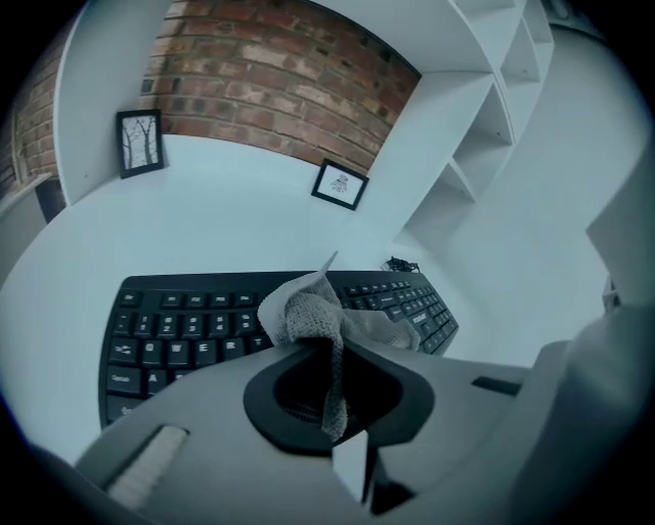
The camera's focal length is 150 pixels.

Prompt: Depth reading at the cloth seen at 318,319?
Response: 9.7 cm

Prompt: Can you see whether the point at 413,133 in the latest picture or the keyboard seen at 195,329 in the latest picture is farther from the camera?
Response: The point at 413,133 in the latest picture

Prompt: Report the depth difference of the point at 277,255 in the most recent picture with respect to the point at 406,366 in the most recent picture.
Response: 14.0 cm

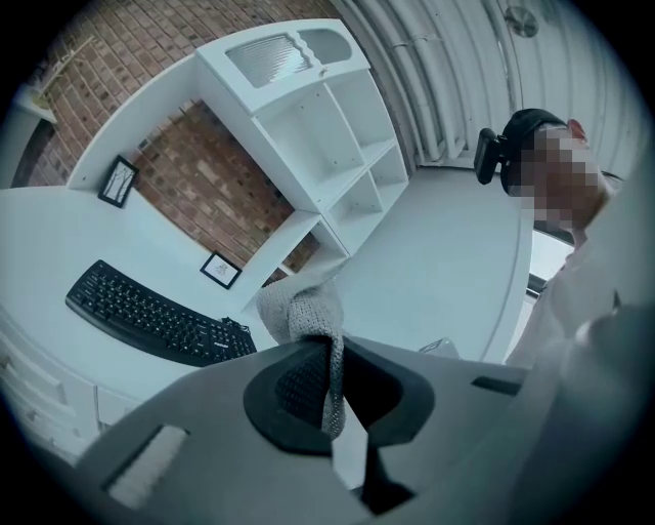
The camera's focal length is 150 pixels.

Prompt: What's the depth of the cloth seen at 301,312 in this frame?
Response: 9.7 cm

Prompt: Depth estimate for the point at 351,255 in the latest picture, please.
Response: 78.6 cm

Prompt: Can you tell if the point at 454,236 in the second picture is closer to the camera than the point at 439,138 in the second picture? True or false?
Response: True

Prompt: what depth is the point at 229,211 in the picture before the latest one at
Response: 22.4 cm

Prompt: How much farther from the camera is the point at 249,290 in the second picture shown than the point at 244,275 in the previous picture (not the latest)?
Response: 41.8 cm

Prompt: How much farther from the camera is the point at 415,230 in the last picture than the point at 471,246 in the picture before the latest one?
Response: 65.3 cm

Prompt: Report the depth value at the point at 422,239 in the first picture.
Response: 53.9 cm

